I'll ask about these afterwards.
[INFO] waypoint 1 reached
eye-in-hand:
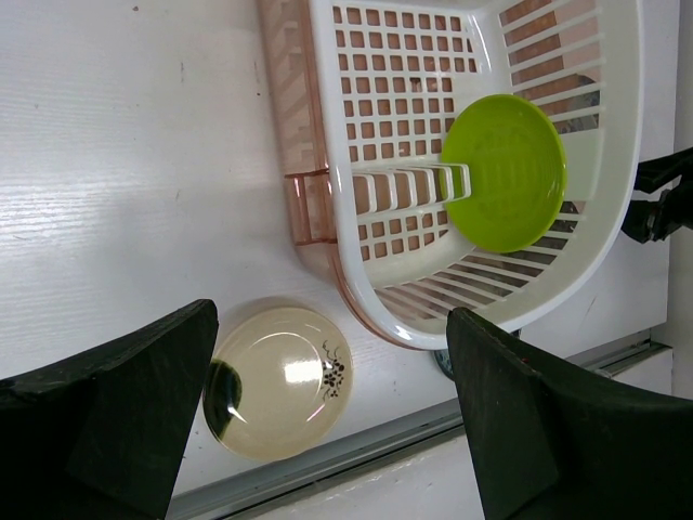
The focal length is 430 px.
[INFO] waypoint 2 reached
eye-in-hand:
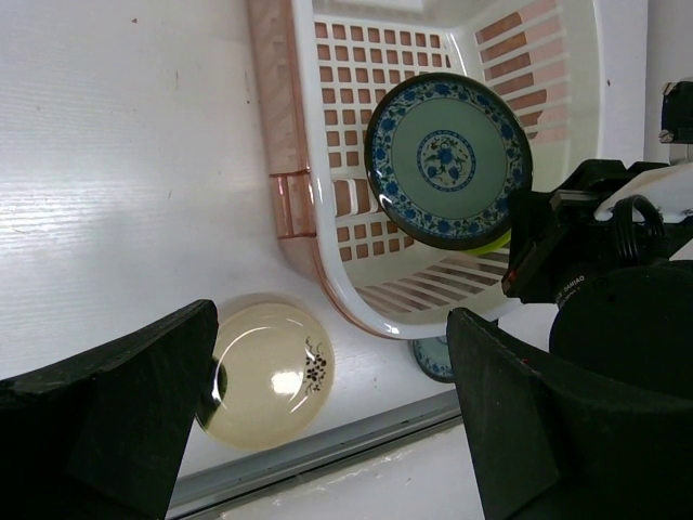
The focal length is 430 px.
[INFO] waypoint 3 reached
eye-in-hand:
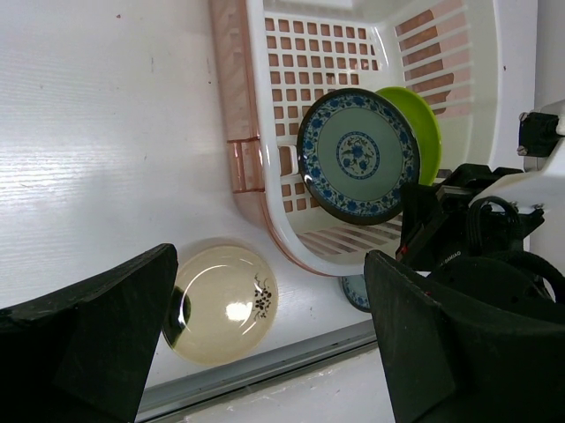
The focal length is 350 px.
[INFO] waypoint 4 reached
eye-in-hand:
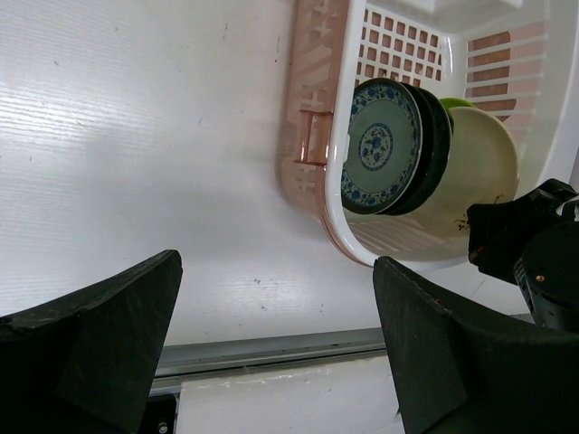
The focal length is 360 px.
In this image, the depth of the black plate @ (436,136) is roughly 35 centimetres.
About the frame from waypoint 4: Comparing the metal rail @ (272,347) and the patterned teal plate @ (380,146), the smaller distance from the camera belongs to the patterned teal plate.
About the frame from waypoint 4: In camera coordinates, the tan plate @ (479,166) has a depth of 41 centimetres.
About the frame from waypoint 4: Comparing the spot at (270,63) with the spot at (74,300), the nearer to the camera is the spot at (74,300).
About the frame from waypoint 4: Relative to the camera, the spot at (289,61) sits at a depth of 42 centimetres.
